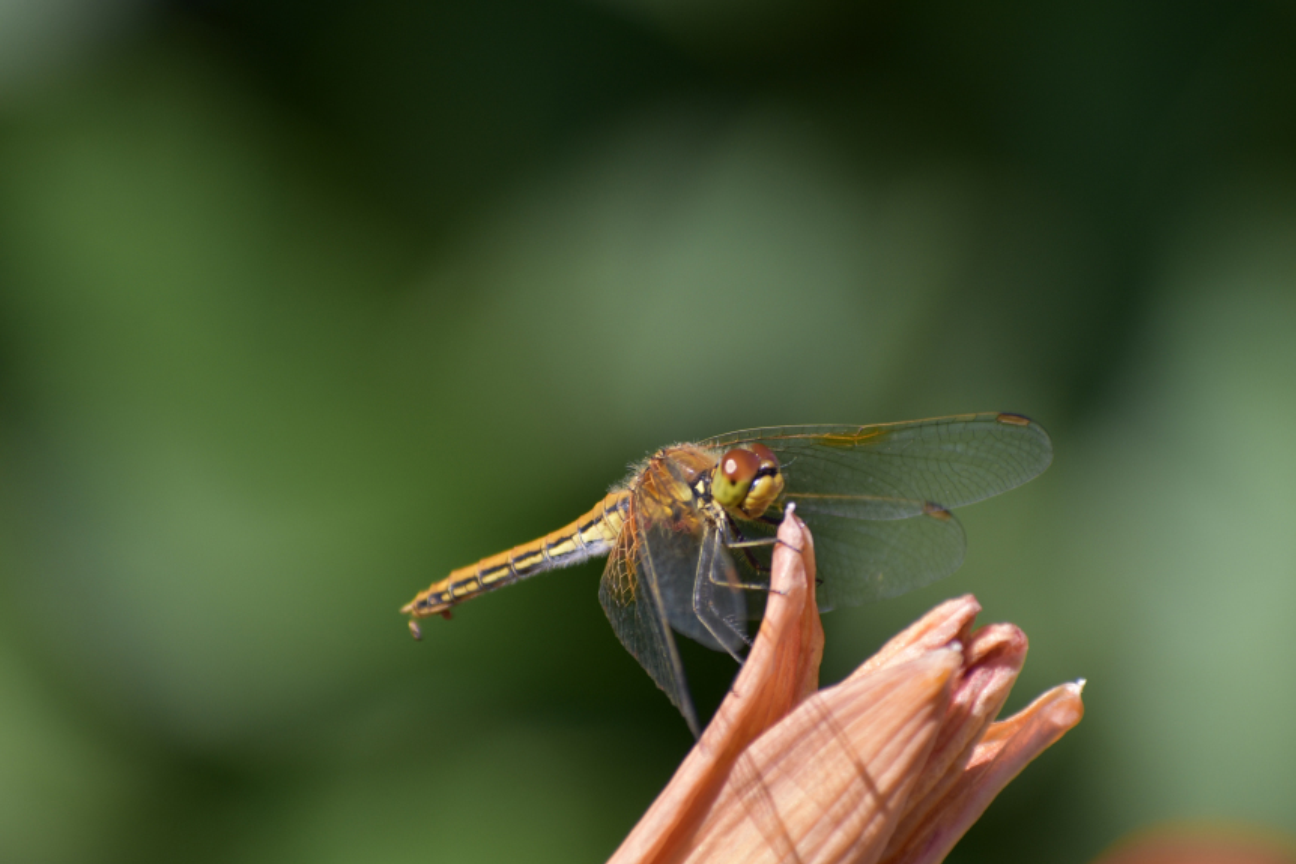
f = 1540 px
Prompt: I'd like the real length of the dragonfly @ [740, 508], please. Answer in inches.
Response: ~2.0 in

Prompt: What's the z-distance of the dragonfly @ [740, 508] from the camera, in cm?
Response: ~11.0 cm

